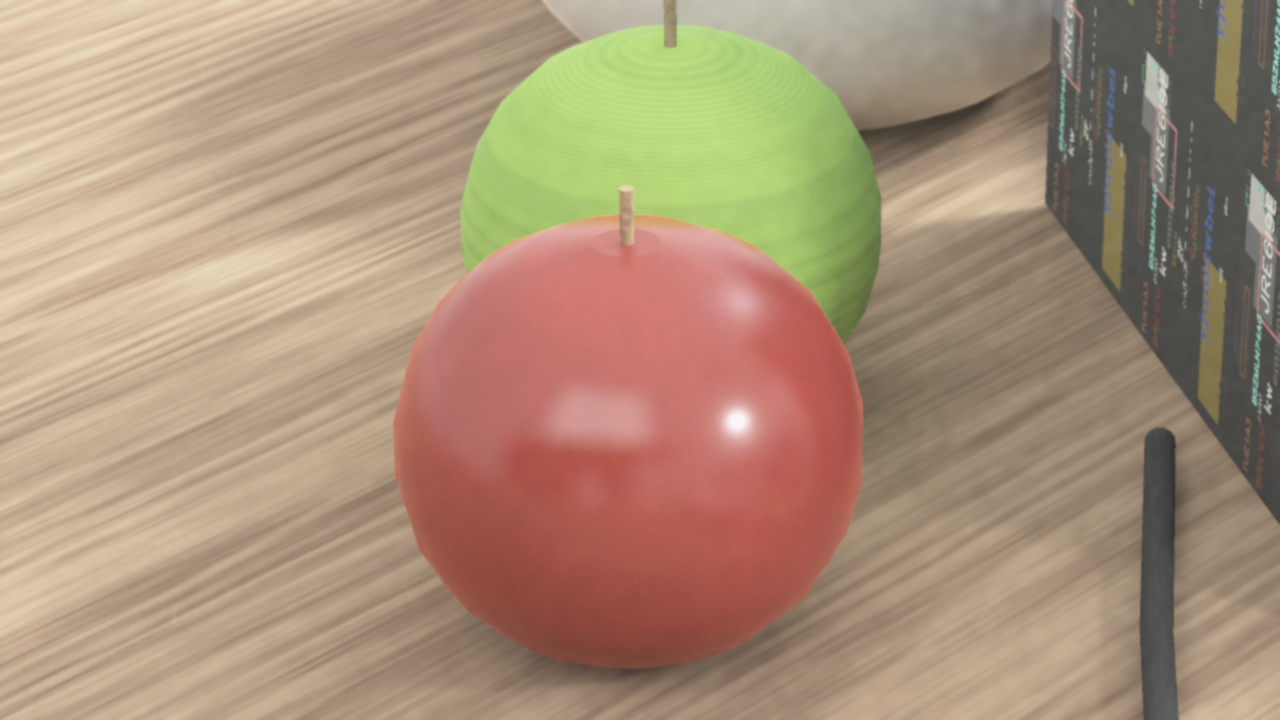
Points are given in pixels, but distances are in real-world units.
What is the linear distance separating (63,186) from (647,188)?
0.21m

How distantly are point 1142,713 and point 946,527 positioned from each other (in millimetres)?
75

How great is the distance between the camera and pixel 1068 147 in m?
0.88

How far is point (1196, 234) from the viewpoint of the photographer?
0.80 meters

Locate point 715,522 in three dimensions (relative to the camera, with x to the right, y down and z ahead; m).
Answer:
(0.013, 0.027, 0.683)

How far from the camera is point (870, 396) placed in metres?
0.82

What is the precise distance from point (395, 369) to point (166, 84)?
0.557 feet

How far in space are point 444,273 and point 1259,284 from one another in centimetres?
19.3

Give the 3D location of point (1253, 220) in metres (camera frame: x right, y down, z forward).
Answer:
(0.116, -0.026, 0.767)

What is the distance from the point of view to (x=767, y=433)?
0.69 m

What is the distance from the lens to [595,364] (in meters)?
0.68

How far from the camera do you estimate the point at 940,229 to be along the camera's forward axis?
89.6cm

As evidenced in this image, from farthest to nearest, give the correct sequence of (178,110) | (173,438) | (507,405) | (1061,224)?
(178,110) > (1061,224) > (173,438) > (507,405)

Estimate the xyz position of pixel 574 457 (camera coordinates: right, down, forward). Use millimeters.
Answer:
(-11, 16, 680)

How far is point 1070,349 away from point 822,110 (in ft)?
0.29

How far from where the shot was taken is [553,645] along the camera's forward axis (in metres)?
0.70

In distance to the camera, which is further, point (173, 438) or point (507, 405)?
point (173, 438)

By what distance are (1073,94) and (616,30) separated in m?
0.11

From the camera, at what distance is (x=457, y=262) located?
2.894 feet

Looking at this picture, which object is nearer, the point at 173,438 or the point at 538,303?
the point at 538,303

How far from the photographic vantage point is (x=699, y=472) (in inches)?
26.79

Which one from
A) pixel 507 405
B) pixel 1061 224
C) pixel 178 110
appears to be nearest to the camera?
pixel 507 405
